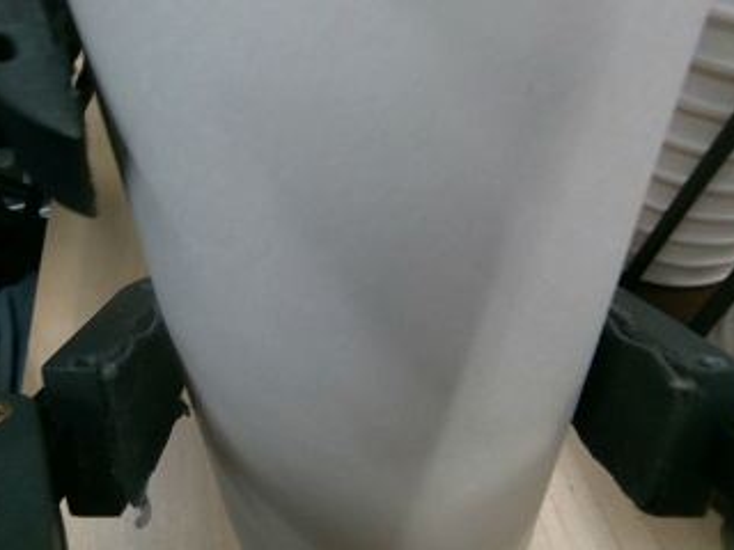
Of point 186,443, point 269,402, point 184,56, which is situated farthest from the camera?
point 186,443

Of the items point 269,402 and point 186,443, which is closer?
point 269,402

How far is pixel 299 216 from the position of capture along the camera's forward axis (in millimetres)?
48

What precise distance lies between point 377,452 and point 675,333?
4.8cm

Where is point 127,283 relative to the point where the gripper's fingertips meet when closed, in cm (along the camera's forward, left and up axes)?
(14.9, 13.0, 0.2)

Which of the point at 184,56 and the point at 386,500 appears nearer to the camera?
the point at 184,56

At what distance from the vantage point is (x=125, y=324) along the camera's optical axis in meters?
0.07

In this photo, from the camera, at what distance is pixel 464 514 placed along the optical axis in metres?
0.07

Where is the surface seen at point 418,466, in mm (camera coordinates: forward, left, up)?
(67, -7, -26)

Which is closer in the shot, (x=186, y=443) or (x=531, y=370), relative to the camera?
(x=531, y=370)

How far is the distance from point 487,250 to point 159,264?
0.129ft

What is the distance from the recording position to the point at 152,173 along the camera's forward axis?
2.02 inches

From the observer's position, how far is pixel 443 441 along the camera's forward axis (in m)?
0.07

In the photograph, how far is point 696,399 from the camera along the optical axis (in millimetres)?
67

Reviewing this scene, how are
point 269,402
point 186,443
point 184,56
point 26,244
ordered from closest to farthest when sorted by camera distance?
point 184,56, point 269,402, point 186,443, point 26,244

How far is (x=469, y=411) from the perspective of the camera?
2.50 inches

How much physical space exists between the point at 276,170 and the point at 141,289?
0.163ft

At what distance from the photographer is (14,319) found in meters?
0.25

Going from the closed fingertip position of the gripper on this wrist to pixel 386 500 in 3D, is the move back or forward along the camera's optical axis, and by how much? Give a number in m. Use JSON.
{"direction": "back", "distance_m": 0.042}

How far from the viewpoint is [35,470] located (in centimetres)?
5.0

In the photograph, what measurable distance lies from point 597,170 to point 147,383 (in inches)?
2.50

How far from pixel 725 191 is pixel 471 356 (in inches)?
6.97

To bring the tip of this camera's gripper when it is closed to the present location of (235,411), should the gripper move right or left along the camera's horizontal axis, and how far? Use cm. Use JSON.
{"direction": "left", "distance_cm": 1.7}

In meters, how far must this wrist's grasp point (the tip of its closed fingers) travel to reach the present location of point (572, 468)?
0.14

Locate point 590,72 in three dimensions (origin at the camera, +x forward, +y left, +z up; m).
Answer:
(0.044, -0.019, 0.017)

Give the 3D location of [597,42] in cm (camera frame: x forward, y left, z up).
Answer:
(4.3, -1.9, 1.9)
